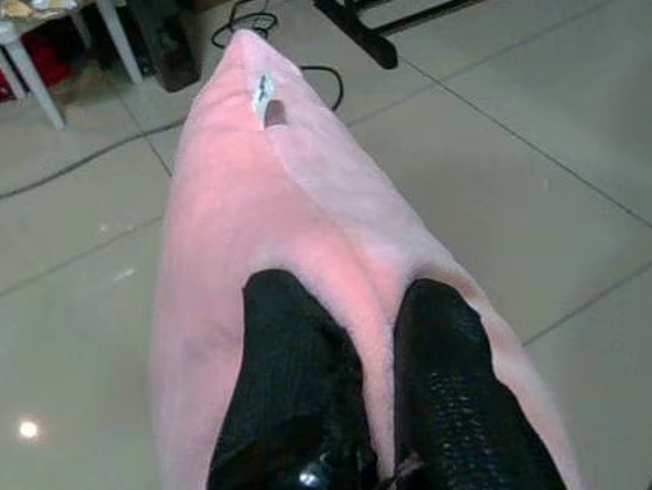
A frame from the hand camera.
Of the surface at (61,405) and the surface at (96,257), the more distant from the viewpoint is the surface at (96,257).
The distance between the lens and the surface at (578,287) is 0.876 m.
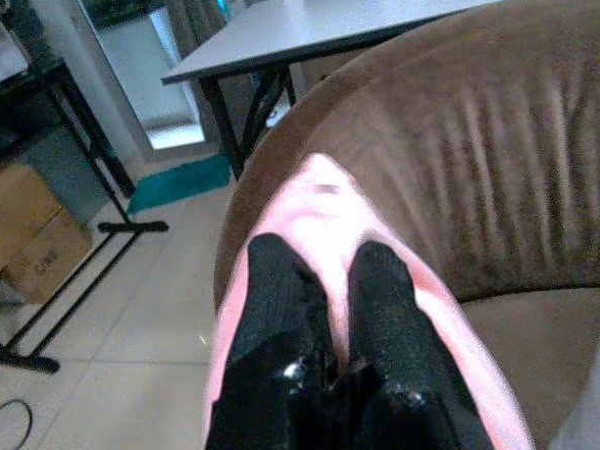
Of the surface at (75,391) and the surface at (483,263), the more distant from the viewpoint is the surface at (75,391).
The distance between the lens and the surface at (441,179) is 0.529 m.
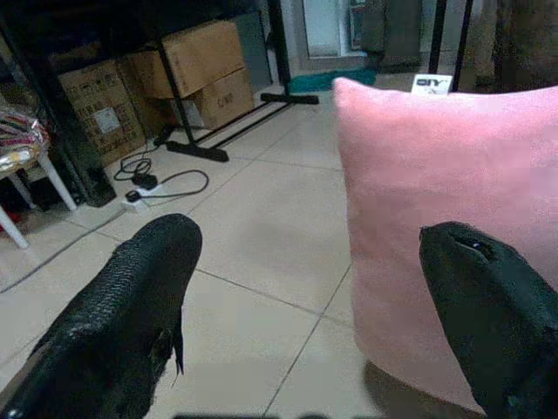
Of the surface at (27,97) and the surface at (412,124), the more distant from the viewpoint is the surface at (27,97).
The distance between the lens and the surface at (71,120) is 1.131 m.
